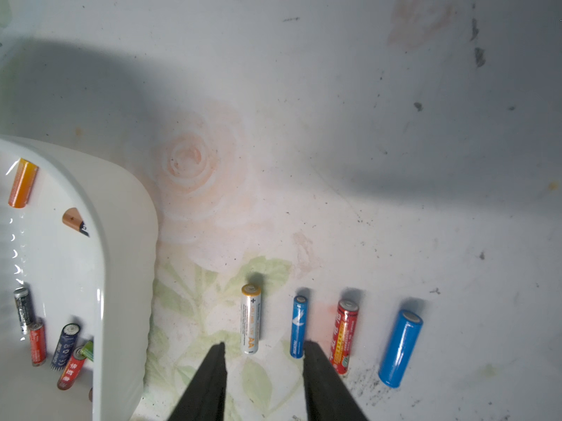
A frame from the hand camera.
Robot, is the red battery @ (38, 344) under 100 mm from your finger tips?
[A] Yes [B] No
B
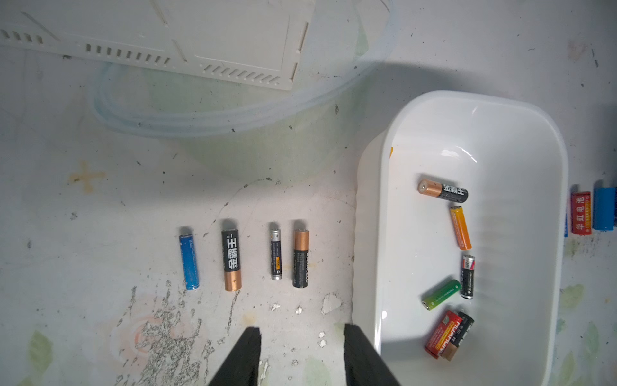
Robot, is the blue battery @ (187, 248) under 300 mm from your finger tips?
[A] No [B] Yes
B
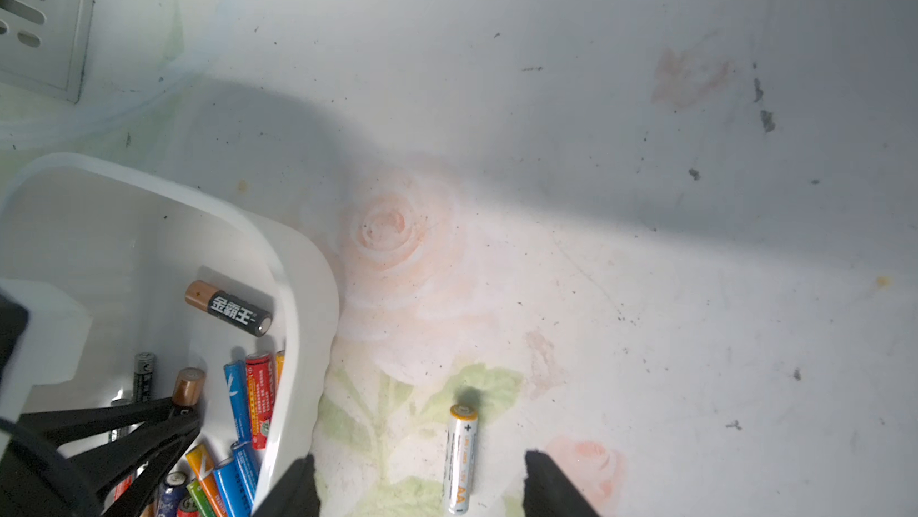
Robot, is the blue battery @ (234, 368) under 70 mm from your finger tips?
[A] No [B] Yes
A
